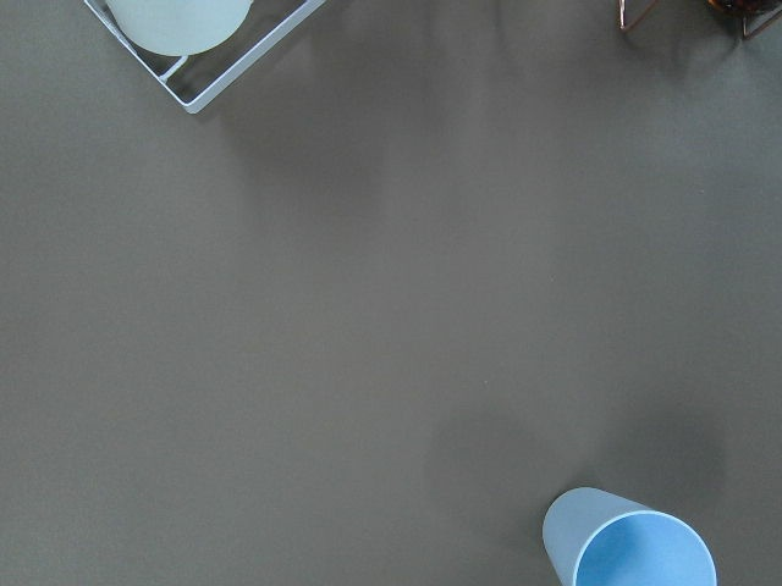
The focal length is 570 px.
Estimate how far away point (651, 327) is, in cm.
38.6
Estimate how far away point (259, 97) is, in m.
0.380
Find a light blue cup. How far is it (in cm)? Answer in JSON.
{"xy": [595, 556], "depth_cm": 36.9}
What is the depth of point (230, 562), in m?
0.358
